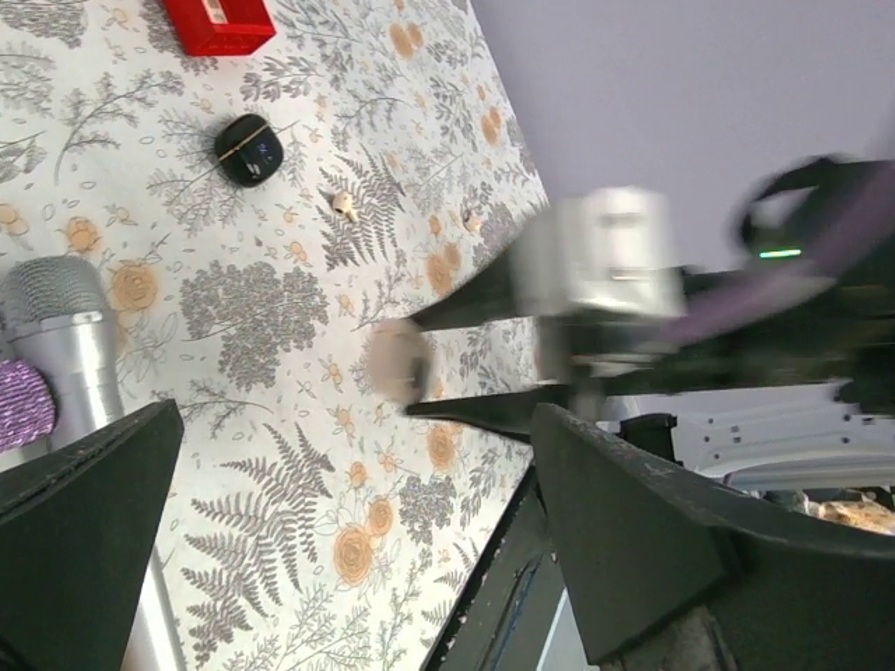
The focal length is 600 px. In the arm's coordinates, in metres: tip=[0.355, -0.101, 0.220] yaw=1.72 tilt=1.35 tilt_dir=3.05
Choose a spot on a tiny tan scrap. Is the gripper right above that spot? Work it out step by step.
Tiny tan scrap: pixel (339, 206)
Spot straight below the gripper: (32, 490)
Offset right in the picture ≈ 0.191 m
Offset up in the picture ≈ 0.247 m
Picture right, in the arm's axes = (cos(yaw), sin(yaw)) = (cos(1.72), sin(1.72)) = (-0.149, 0.989)
Picture up, in the arm's axes = (-sin(yaw), cos(yaw)) = (-0.989, -0.149)
Move = offset right · picture right + offset up · picture up = 0.191 · (-0.149, 0.989) + 0.247 · (-0.989, -0.149) = (-0.273, 0.152) m
Goal = tip + move = (0.355, -0.101) + (-0.273, 0.152) = (0.082, 0.051) m
Length of the move = √((-0.273)² + 0.152²) = 0.312 m
Lined up (within 0.02 m)? 0.312 ≥ 0.02, so no
